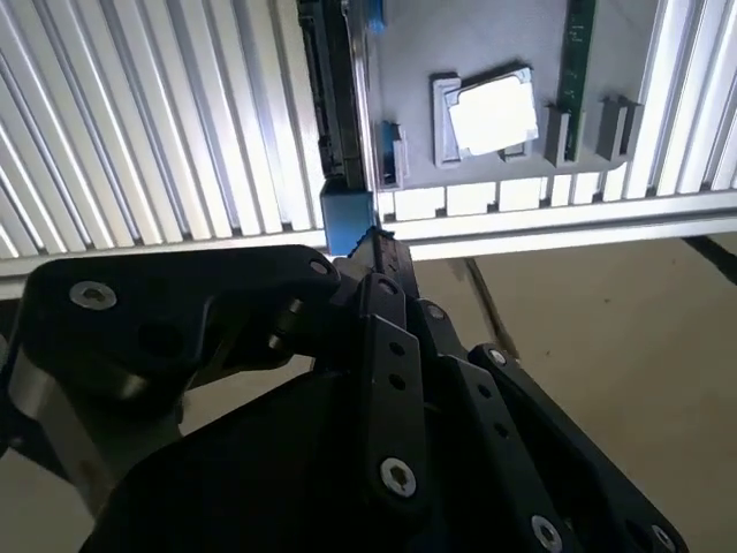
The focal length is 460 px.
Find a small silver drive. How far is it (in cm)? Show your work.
Location: (495, 115)
Endpoints: (451, 125), (534, 103)
Size in pixels = sqrt((534 - 451)**2 + (125 - 103)**2) = 86 px
Physical size ~ 5.4 cm
Depth = focal length * physical size / size in pixels = 460 * 5.4 / 86 = 28.9 cm
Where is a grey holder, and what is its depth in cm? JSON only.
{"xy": [461, 46], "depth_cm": 28.2}
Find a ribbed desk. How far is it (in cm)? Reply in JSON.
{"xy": [150, 127], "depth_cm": 32.6}
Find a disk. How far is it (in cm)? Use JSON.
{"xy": [332, 115], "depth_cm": 16.2}
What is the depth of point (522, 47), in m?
0.281
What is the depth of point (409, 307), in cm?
12.7
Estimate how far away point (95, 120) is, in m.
0.322
